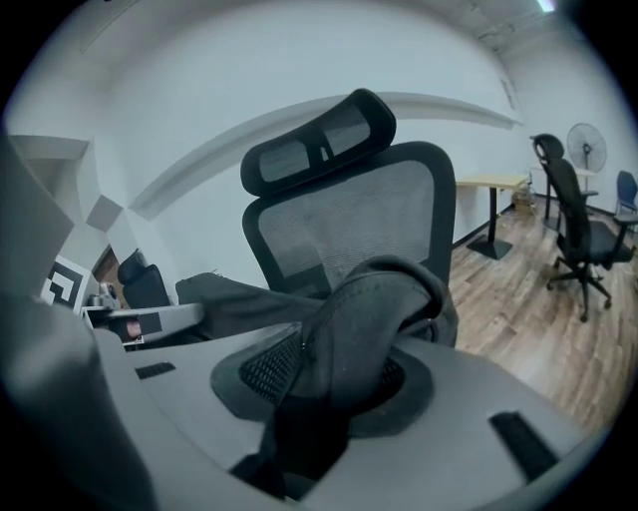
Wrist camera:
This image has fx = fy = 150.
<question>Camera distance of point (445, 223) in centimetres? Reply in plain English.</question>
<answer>Its depth is about 24.3 cm.</answer>
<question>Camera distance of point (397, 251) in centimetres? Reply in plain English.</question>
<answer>Its depth is about 31.0 cm.</answer>
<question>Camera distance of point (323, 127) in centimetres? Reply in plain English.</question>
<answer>Its depth is about 28.8 cm.</answer>
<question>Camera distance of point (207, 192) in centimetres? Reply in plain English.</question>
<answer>Its depth is about 79.3 cm.</answer>
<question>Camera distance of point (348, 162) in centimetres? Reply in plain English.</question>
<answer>Its depth is about 27.5 cm.</answer>
